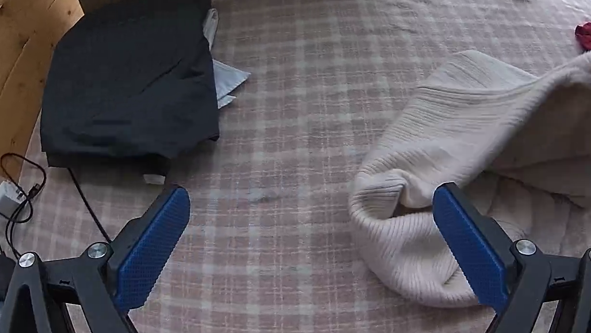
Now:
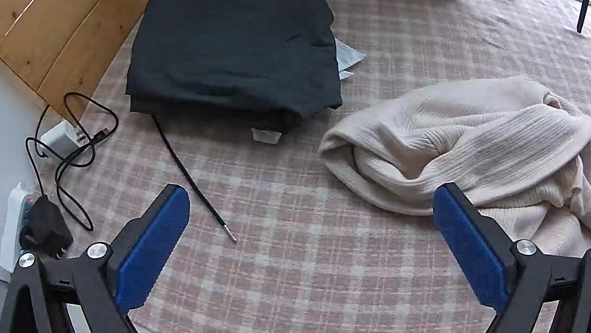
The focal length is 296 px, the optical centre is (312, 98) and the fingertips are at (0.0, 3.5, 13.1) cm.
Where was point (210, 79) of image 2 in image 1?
[95, 130]
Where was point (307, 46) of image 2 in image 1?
[177, 79]
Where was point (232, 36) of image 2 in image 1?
[113, 82]
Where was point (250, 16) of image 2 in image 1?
[130, 57]
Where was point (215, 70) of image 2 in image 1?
[98, 121]
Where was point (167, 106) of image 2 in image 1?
[71, 159]
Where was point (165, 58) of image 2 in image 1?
[62, 113]
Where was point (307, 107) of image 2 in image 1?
[176, 147]
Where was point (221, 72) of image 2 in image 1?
[103, 121]
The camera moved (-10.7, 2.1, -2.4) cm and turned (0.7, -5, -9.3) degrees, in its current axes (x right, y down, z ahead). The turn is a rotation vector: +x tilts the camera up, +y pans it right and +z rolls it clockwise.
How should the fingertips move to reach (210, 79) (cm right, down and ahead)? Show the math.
Match in image 1: (95, 130)
Lens distortion: too large to triangulate
Depth ≈ 29.3 cm
Right of the camera ≈ -10.6 cm
Down from the camera ≈ -2.0 cm
Offset = (right, down, depth) − fingertips = (-10.6, -2.0, 29.3) − (0.0, 3.5, 13.1) = (-10.6, -5.5, 16.2) cm
If I closed now, would that point be between the fingertips? no
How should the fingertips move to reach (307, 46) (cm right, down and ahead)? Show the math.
Match in image 1: (177, 79)
Lens distortion: too large to triangulate
Depth ≈ 32.7 cm
Right of the camera ≈ -0.6 cm
Down from the camera ≈ -5.9 cm
Offset = (right, down, depth) − fingertips = (-0.6, -5.9, 32.7) − (0.0, 3.5, 13.1) = (-0.6, -9.4, 19.6) cm
If I closed now, would that point be between the fingertips? no
